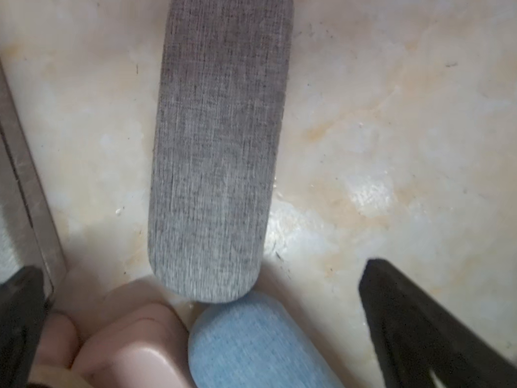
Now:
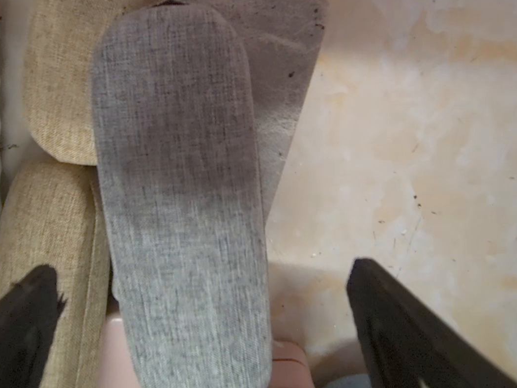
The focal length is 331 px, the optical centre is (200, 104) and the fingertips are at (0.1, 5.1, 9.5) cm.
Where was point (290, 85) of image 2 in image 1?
out of view
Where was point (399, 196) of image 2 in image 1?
[151, 117]
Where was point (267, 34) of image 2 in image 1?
out of view
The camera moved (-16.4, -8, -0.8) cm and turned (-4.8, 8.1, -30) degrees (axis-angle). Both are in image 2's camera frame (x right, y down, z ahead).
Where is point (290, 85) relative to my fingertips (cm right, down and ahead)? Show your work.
Same point in image 1: out of view, so can't triangulate
Depth by eye: about 14.8 cm
Right of the camera = (x - centre x) * depth / focal length = (290 - 200) * 14.8 / 331 = 4.0 cm
Down from the camera = (y - centre y) * depth / focal length = (85 - 104) * 14.8 / 331 = -0.8 cm
Offset = (right, down, depth) - fingertips = (4.0, -0.8, 14.8) - (0.1, 5.1, 9.5) = (3.9, -5.9, 5.3) cm
Between the fingers? no
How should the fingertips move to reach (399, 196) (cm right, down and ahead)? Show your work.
Same point in image 1: (151, 117)
Lens distortion: small
With the camera's turn undone = (151, 117) rotated by (4.8, -8.1, 30) degrees = (111, 51)
Shift in x = 111 - 399 = -288 px
Pixels from centre = 111 - 200 = -89 px
Depth = (focal length * move right - pixels from centre * move ahead) / shift = (331 * (-16.4) - (-89) * (-0.8)) / (-288) = (-5428.4 - 71.2) / (-288) = -5499.6 / (-288) = 19.1 cm
Right of the camera: about 11.5 cm
Down from the camera: about 5.0 cm
Offset = (right, down, depth) - fingertips = (11.5, 5.0, 19.1) - (0.1, 5.1, 9.5) = (11.4, -0.1, 9.6) cm
Between the fingers? no
